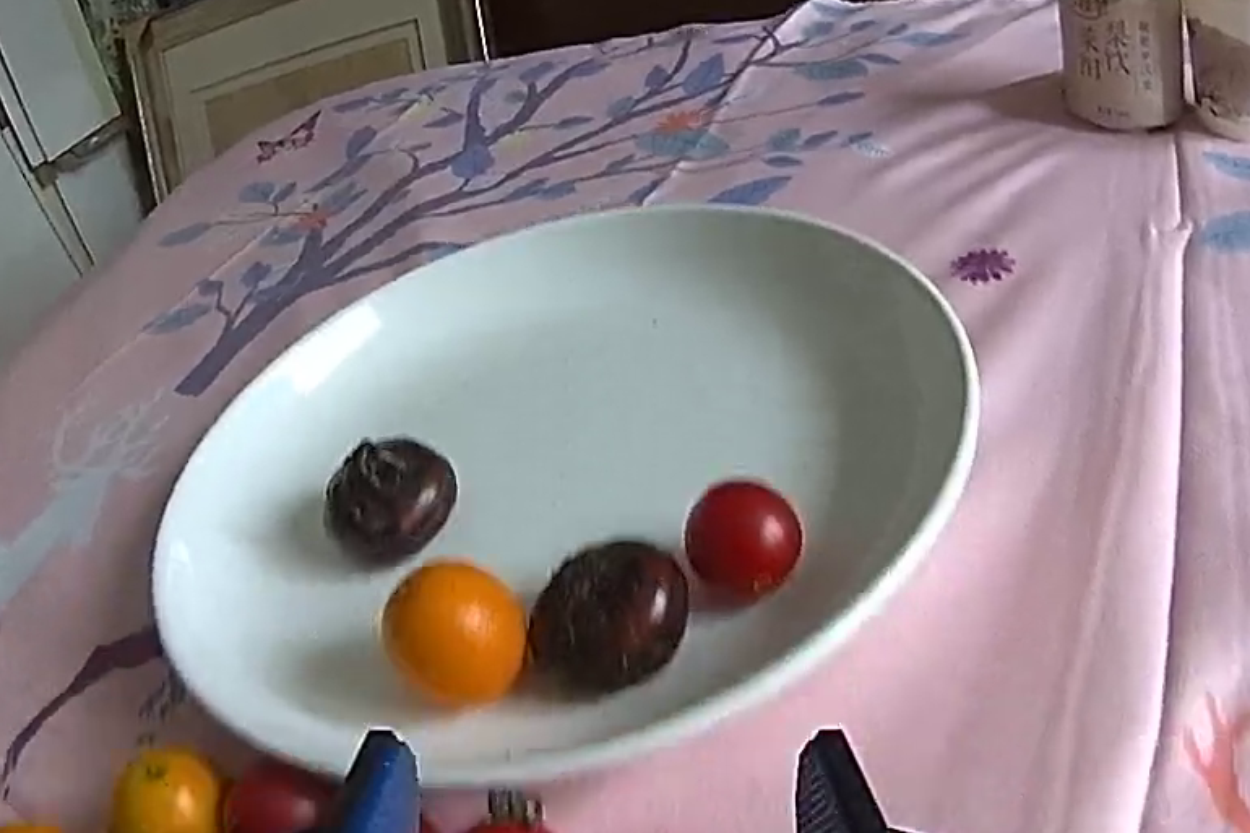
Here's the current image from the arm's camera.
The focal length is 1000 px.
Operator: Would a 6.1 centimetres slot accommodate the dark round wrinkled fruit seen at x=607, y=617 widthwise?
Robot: yes
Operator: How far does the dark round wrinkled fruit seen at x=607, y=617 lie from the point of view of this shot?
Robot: 24.1 centimetres
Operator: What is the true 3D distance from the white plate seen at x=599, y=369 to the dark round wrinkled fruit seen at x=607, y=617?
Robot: 14.2 centimetres
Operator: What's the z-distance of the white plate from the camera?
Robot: 36.1 centimetres
